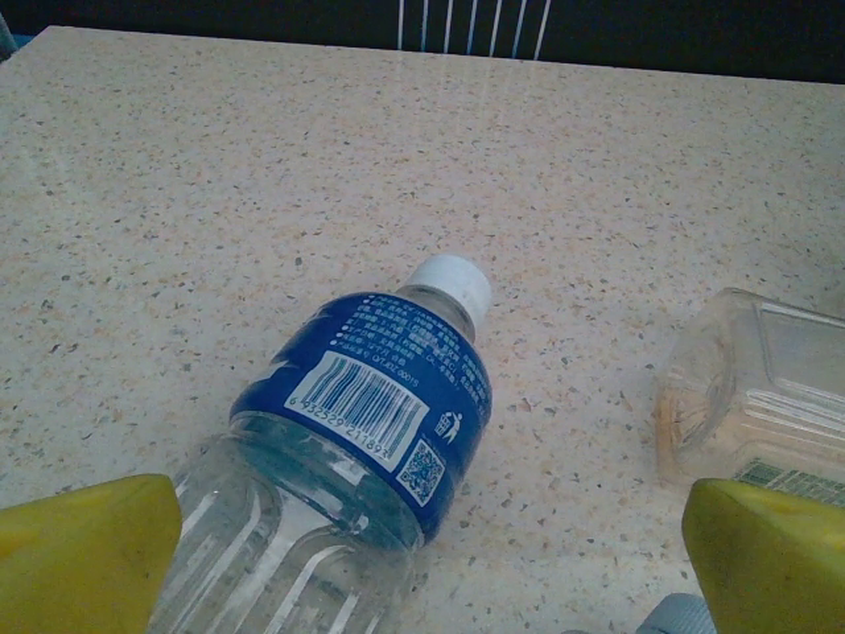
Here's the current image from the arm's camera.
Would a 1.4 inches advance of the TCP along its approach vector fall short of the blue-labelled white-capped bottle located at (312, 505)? no
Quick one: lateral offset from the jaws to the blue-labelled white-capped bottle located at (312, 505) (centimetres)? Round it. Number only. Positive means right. -3
